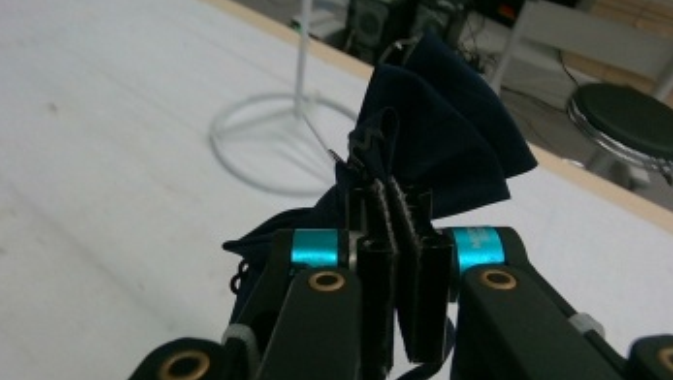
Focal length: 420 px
Looking at point (x=404, y=0) and point (x=447, y=289), the one further back is point (x=404, y=0).
In camera coordinates, point (x=414, y=0) has a depth of five feet.
Looking at point (x=559, y=316) and point (x=584, y=49), what sits nearer the lens is point (x=559, y=316).
Measured from the camera, point (x=198, y=136) is one foot away.
Measured in 3D, the distance from point (x=404, y=0) to point (x=559, y=316) is six feet.
Point (x=493, y=4) lies at roughly eight feet from the camera.
The straight-line distance between point (x=584, y=49) and point (x=493, y=4) is four feet.
